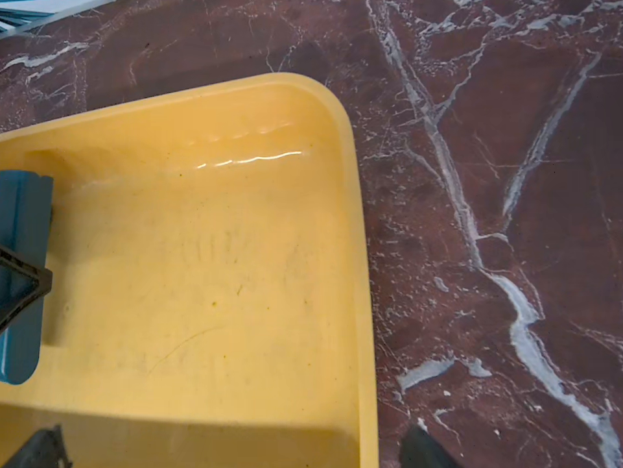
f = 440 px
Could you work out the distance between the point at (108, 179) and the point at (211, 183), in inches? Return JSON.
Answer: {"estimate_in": 3.9}
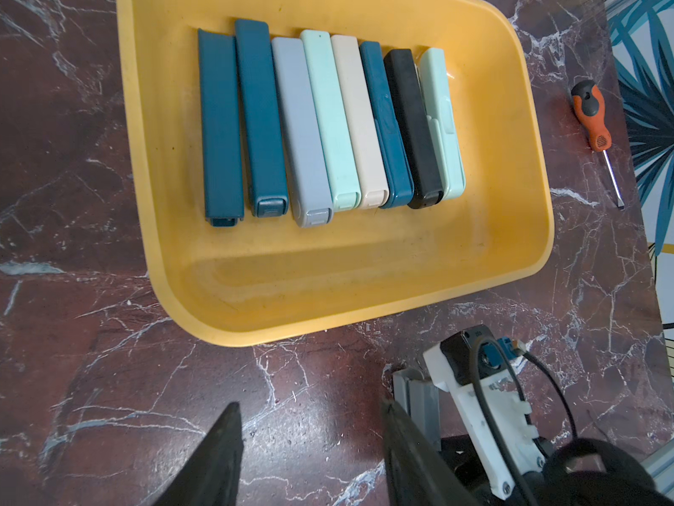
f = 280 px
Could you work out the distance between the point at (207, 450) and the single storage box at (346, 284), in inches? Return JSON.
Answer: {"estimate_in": 7.9}
